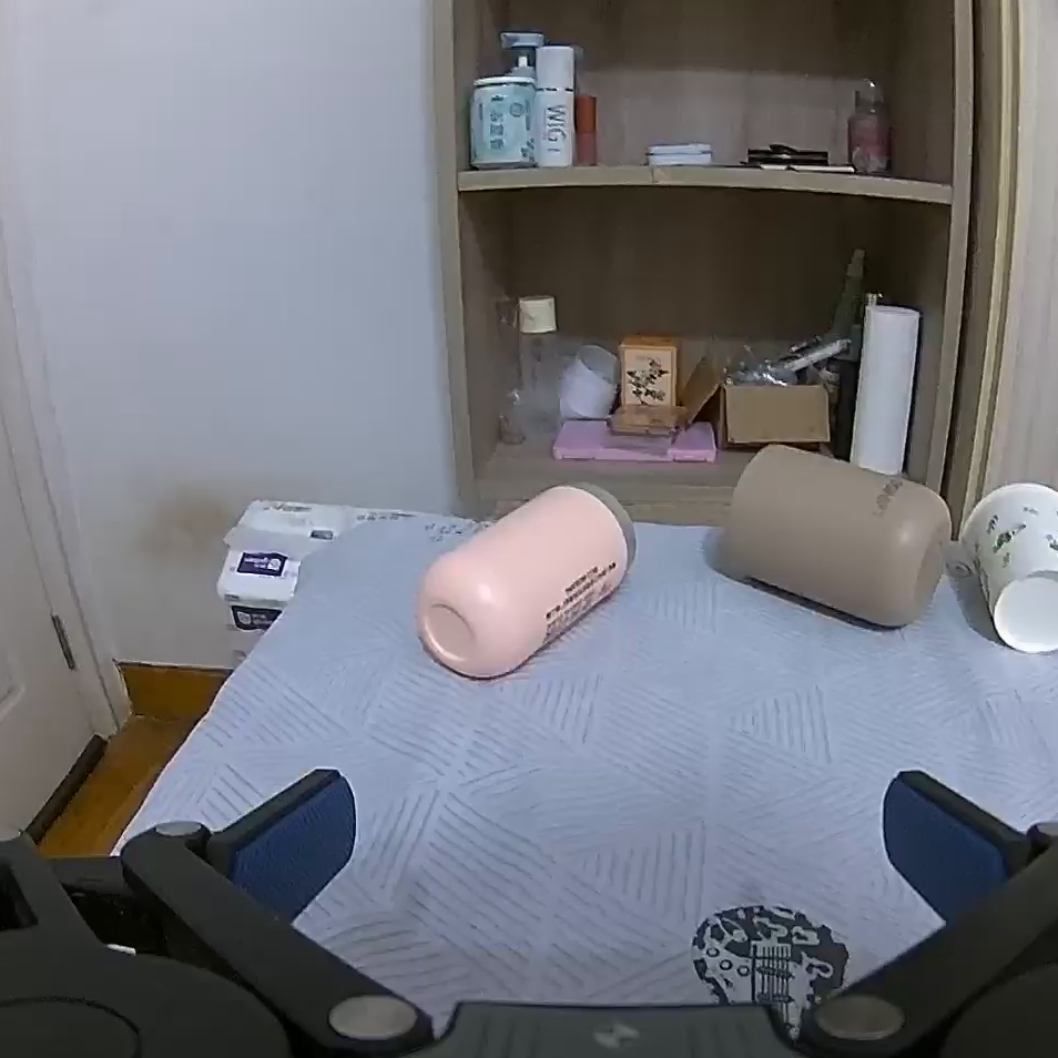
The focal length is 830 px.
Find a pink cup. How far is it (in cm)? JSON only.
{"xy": [498, 598], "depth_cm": 35.3}
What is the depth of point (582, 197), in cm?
92.9
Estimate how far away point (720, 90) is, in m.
0.861
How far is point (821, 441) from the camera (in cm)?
88.4
